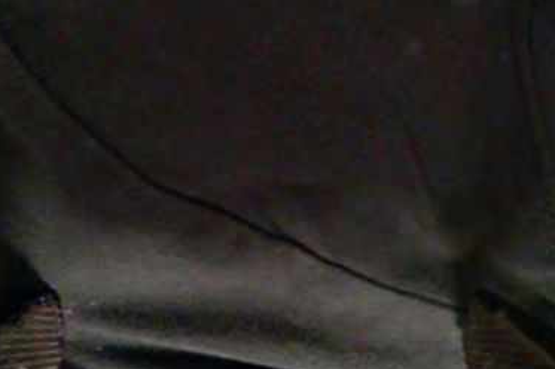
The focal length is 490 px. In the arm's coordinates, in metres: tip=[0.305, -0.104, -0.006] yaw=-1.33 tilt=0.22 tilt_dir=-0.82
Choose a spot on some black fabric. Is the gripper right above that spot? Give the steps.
Black fabric: at (264, 113)
Spot straight below the gripper: (242, 298)
Error right in the picture ≈ 0.003 m
Error up in the picture ≈ 0.039 m
Picture right, in the arm's axes = (cos(yaw), sin(yaw)) = (cos(-1.33), sin(-1.33)) = (0.238, -0.971)
Picture up, in the arm's axes = (-sin(yaw), cos(yaw)) = (0.971, 0.238)
Move = error right · picture right + error up · picture up = 0.003 · (0.238, -0.971) + 0.039 · (0.971, 0.238) = (0.039, 0.006) m
New position = tip + move = (0.305, -0.104) + (0.039, 0.006) = (0.344, -0.098) m
Distance to move = √(0.039² + 0.006²) = 0.039 m
Lined up (within 0.02 m)? 0.039 ≥ 0.02, so no
